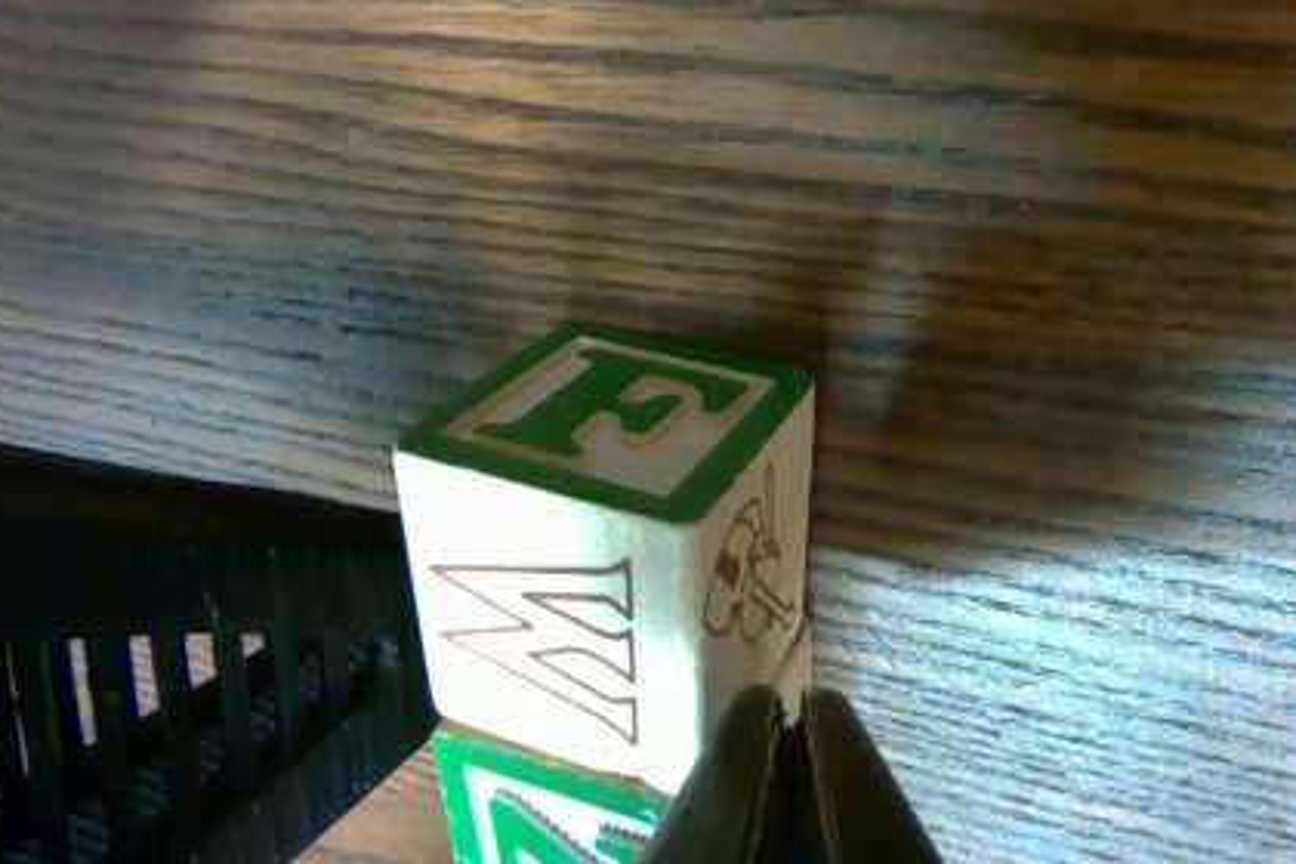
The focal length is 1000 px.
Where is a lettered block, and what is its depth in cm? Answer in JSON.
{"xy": [603, 476], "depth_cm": 8.3}
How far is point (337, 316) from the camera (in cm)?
12.2
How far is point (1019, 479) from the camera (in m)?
0.099
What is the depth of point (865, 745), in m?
0.080
